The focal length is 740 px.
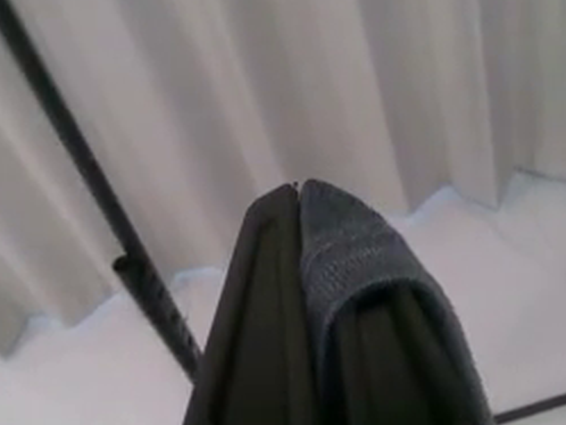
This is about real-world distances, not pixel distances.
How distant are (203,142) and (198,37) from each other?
23.4 centimetres

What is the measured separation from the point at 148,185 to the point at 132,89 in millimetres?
250

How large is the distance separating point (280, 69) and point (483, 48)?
0.37 meters

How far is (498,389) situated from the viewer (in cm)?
137.6

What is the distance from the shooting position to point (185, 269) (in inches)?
68.65

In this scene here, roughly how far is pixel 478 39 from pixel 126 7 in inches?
24.86

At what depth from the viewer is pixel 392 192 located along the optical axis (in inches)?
64.94

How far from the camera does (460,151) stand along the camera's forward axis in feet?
5.27

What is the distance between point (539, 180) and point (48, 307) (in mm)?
1153

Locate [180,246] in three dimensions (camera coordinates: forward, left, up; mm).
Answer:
(1684, 234, -79)

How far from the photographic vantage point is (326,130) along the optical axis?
1538 mm

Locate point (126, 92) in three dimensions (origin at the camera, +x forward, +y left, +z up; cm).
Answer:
(136.4, 29.0, 22.2)

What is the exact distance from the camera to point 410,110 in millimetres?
1521

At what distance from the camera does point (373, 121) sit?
59.17 inches

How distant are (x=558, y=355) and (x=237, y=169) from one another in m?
0.72

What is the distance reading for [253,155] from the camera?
4.964ft

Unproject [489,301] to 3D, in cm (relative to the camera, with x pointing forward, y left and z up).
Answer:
(151.2, -41.4, -18.0)

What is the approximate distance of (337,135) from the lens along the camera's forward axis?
1.55 m
